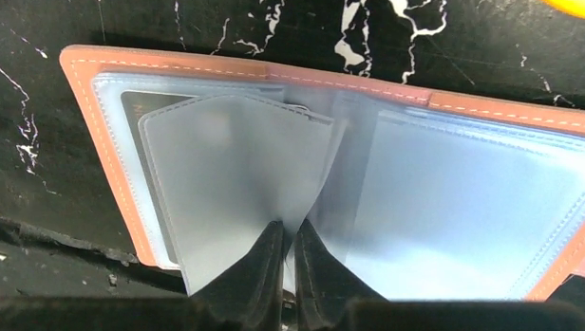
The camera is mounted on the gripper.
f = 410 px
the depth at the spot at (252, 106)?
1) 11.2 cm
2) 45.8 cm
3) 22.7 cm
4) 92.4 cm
1
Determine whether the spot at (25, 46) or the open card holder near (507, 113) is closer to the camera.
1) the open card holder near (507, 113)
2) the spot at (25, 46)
1
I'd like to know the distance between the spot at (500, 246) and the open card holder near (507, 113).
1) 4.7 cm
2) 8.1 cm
1
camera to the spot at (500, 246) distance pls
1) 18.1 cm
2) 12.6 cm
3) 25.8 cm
2
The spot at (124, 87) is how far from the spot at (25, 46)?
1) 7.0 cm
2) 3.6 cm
2
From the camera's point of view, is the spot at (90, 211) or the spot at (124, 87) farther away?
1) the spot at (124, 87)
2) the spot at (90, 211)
2
